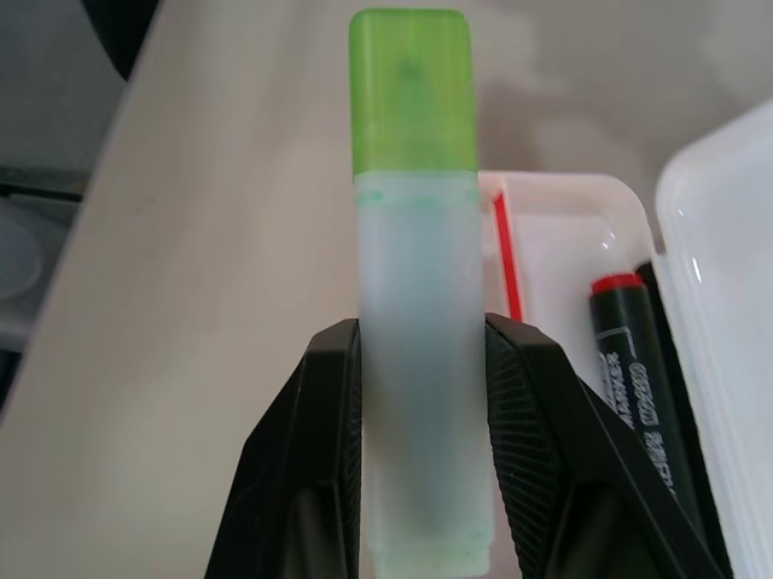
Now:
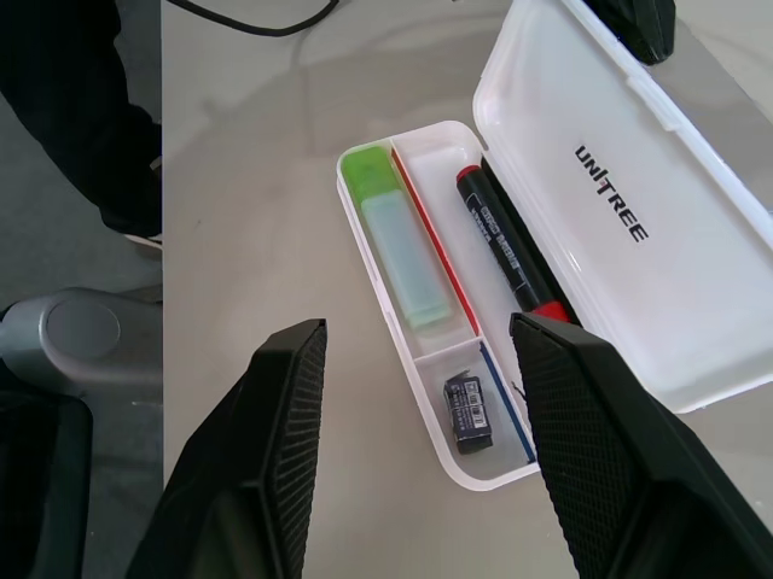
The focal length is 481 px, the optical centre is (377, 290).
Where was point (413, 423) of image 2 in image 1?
out of view
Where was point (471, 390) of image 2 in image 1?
out of view
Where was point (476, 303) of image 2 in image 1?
hidden
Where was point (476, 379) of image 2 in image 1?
out of view
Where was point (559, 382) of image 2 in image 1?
on the gripper
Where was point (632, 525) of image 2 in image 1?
on the gripper
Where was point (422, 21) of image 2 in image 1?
out of view
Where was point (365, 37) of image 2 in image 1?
out of view
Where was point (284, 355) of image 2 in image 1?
on the gripper
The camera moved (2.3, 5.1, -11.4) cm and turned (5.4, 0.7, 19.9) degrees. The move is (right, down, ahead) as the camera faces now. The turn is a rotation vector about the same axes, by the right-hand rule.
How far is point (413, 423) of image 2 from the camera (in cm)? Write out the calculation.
Match in image 1: out of view, so can't triangulate
Depth by eye ~ 23.8 cm
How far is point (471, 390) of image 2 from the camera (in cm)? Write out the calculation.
Match in image 1: out of view, so can't triangulate
Depth by eye ~ 22.9 cm
